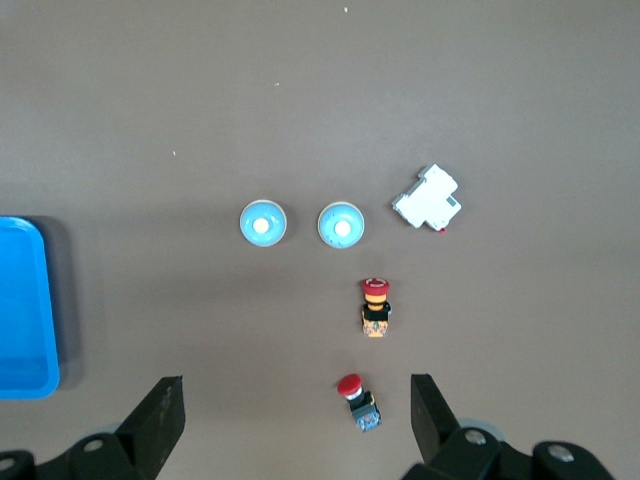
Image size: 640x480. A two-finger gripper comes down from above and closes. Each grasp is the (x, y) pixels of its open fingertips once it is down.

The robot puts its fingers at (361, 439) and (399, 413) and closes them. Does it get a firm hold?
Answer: No

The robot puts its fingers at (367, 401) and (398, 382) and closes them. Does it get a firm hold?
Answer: No

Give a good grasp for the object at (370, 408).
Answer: [[343, 408], [377, 391]]

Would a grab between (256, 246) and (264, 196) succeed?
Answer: Yes

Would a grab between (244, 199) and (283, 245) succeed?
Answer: Yes

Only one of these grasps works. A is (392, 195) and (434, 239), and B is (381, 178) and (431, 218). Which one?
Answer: A

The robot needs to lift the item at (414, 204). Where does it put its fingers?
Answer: [[403, 183], [452, 220]]

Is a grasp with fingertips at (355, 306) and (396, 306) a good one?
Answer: Yes

